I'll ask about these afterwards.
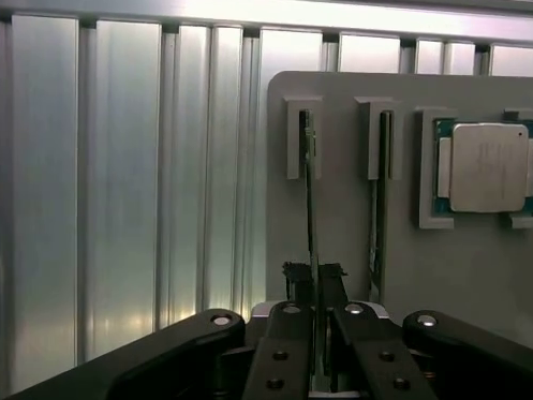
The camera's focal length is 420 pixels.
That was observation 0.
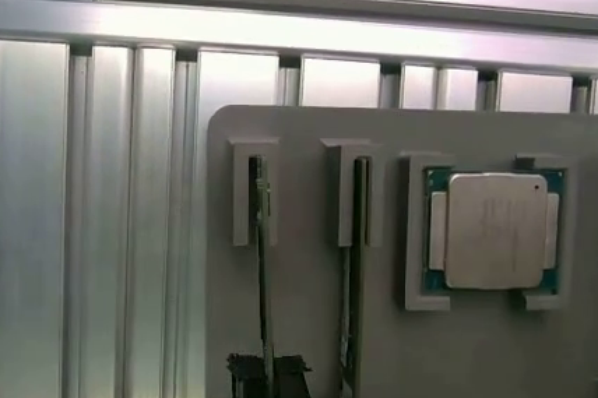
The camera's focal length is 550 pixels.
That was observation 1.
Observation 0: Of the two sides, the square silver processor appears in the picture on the right.
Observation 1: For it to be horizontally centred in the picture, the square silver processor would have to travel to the left.
